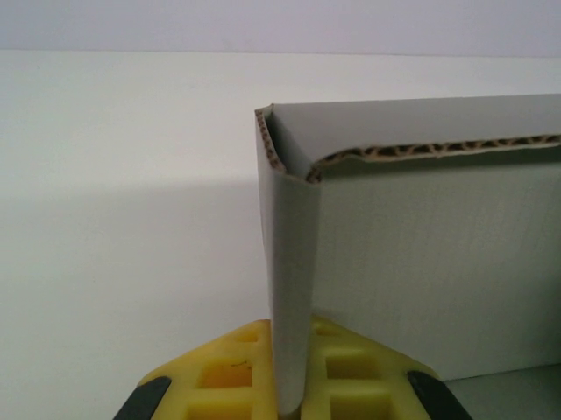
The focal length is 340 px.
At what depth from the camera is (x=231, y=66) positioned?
44.3 cm

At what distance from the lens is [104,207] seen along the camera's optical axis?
0.908ft

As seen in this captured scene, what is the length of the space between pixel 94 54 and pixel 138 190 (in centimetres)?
24.5

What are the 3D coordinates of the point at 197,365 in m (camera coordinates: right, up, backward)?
(-0.016, -0.031, -0.068)

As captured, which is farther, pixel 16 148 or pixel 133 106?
pixel 133 106

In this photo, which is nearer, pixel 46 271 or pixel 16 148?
pixel 46 271

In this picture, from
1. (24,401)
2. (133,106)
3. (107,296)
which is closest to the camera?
(24,401)

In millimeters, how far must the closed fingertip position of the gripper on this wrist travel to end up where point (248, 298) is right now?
153

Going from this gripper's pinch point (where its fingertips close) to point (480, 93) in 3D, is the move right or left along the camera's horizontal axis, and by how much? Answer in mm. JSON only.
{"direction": "right", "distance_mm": 285}

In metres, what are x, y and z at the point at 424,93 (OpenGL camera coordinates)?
(0.199, 0.158, -0.462)

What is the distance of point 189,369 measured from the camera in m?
0.066

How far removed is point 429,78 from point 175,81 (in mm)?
354

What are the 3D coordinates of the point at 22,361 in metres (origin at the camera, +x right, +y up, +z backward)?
(-0.149, -0.089, -0.199)

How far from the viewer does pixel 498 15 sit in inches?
19.75

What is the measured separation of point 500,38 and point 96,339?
0.656 m

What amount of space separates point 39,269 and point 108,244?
4.6 centimetres

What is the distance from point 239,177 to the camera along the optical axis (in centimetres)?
31.8

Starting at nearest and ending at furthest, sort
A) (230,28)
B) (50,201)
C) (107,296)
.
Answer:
(107,296) → (50,201) → (230,28)

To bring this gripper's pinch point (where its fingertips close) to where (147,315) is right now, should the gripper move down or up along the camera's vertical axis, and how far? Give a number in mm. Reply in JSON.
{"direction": "down", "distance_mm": 35}

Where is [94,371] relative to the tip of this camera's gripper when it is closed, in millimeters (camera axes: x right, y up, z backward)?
(-110, -60, -107)

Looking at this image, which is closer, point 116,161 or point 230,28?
point 116,161

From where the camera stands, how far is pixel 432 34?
0.511 metres

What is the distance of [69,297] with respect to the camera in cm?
22.6

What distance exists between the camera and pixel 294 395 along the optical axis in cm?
5.9

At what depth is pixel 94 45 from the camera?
0.445m

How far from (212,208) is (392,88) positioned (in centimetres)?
31.3

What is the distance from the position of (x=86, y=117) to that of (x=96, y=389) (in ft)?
0.867
